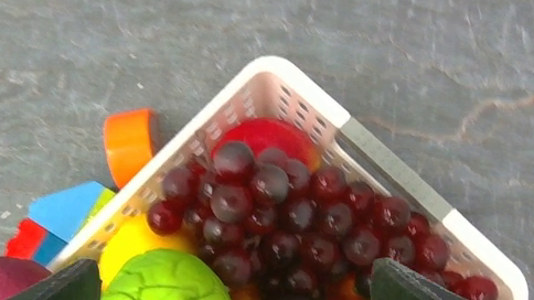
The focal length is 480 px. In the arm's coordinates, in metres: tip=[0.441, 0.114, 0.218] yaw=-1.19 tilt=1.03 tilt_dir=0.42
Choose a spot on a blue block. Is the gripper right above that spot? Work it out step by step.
Blue block: pixel (61, 209)
Going straight down, the gripper lands at: (247, 272)
Gap right in the picture ≈ -0.136 m
Gap up in the picture ≈ 0.046 m
Picture right, in the arm's axes = (cos(yaw), sin(yaw)) = (cos(-1.19), sin(-1.19)) = (0.372, -0.928)
Picture up, in the arm's axes = (-sin(yaw), cos(yaw)) = (0.928, 0.372)
Move = gap right × picture right + gap up × picture up = -0.136 × (0.372, -0.928) + 0.046 × (0.928, 0.372) = (-0.008, 0.143) m
Goal = tip + move = (0.441, 0.114) + (-0.008, 0.143) = (0.433, 0.257) m
Length of the move = √((-0.008)² + 0.143²) = 0.143 m
Lined up (within 0.02 m)? 0.143 ≥ 0.02, so no
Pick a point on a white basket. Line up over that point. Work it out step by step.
White basket: pixel (271, 90)
Going straight down, the gripper lands at: (247, 272)
Gap right in the picture ≈ 0.013 m
Gap up in the picture ≈ 0.116 m
Picture right, in the arm's axes = (cos(yaw), sin(yaw)) = (cos(-1.19), sin(-1.19)) = (0.372, -0.928)
Picture up, in the arm's axes = (-sin(yaw), cos(yaw)) = (0.928, 0.372)
Move = gap right × picture right + gap up × picture up = 0.013 × (0.372, -0.928) + 0.116 × (0.928, 0.372) = (0.112, 0.031) m
Goal = tip + move = (0.441, 0.114) + (0.112, 0.031) = (0.553, 0.145) m
Length of the move = √(0.112² + 0.031²) = 0.116 m
Lined up before moving (within 0.02 m)? 0.116 ≥ 0.02, so no
